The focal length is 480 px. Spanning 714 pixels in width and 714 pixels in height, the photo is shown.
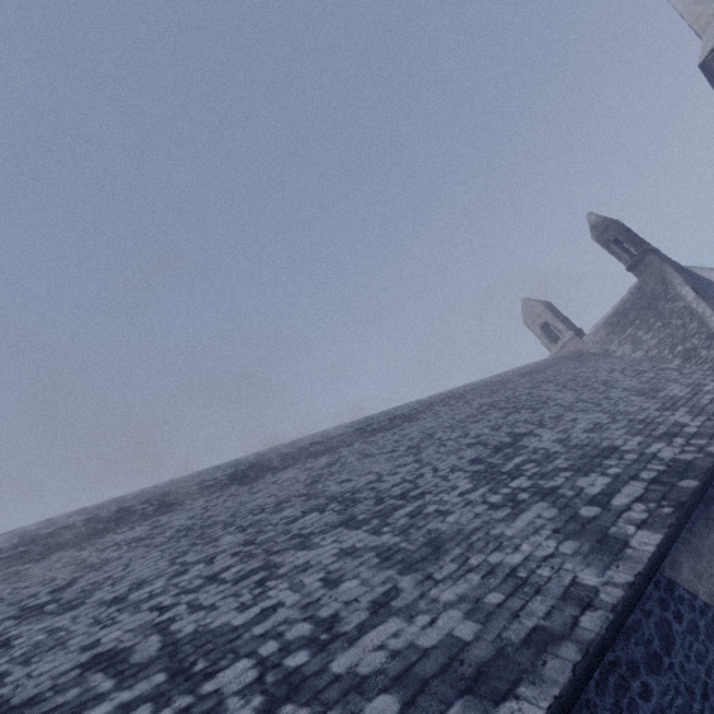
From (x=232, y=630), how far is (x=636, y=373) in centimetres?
1641

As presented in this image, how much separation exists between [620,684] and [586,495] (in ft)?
11.2

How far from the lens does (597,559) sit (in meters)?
5.90

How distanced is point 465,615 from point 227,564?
3661 mm

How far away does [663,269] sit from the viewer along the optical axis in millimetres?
20490

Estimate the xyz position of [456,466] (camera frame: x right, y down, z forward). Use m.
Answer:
(2.10, 2.25, 10.02)

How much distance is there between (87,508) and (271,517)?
3887mm

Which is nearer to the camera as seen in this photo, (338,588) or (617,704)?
(617,704)

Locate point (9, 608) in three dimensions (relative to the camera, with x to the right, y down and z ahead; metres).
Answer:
(-4.58, 3.31, 7.02)

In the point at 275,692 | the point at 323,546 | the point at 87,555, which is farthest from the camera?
the point at 87,555

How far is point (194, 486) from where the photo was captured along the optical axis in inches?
435

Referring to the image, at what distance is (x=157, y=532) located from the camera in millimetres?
9002

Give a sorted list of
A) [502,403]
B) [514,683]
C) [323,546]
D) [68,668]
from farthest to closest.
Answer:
[502,403]
[323,546]
[68,668]
[514,683]

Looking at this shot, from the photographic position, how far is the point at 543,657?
14.8ft

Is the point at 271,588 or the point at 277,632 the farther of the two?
the point at 271,588

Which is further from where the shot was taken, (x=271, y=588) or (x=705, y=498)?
(x=705, y=498)

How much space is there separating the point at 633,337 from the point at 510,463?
589 inches

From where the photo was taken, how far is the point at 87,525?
9.63 m

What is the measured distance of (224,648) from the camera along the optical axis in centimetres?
538

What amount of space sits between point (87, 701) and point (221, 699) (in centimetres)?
133

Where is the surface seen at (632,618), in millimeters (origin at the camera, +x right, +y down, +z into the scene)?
(3042, 2858, 5282)

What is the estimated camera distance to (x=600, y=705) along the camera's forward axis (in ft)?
14.4

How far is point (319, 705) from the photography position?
14.3 ft
